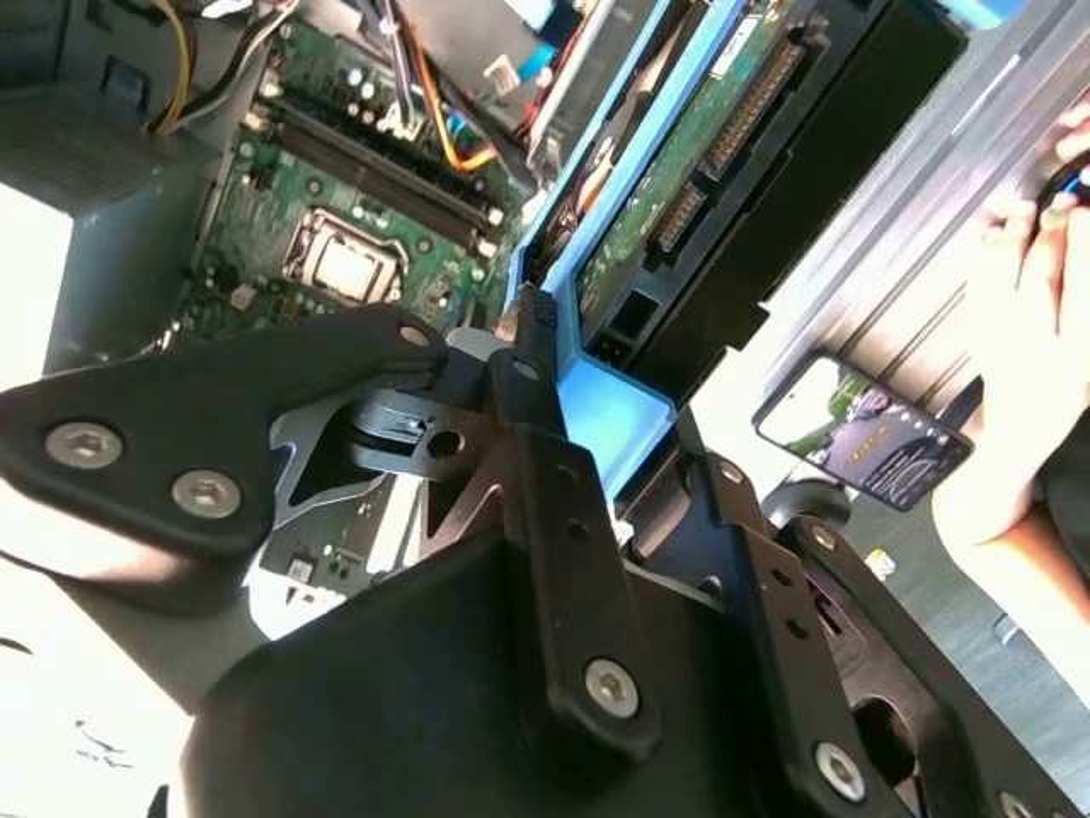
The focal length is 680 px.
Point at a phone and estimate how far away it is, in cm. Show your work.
Location: (830, 416)
Edges: (837, 479), (888, 391)
Apparent size = √((888 − 837)² + (479 − 391)²) = 102 px
True size ≈ 7.9 cm
Distance from the camera = focal length × true size / apparent size = 680 × 7.9 / 102 = 52.7 cm
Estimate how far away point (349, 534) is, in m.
0.43
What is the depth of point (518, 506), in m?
0.08
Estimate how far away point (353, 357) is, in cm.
9.7
